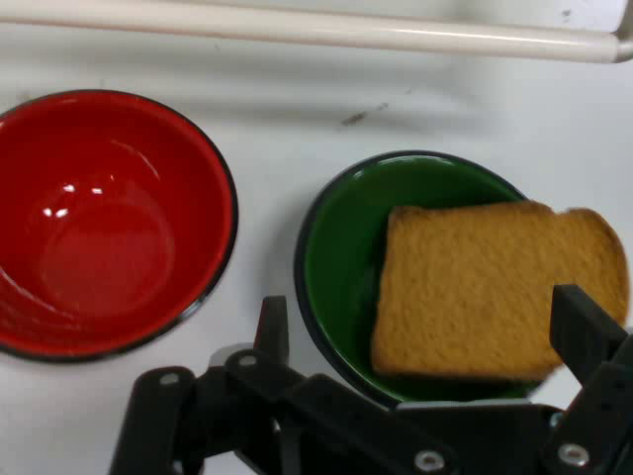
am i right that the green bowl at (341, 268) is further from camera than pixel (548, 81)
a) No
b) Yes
a
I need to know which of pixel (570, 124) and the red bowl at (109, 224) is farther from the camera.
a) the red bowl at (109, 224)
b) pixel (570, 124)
b
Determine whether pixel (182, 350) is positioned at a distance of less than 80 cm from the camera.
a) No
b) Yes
b
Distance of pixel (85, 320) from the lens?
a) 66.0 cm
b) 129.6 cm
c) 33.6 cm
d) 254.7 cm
c
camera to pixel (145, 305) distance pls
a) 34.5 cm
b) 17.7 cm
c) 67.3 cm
a
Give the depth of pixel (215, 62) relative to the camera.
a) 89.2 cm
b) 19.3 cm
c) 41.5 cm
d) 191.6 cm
c
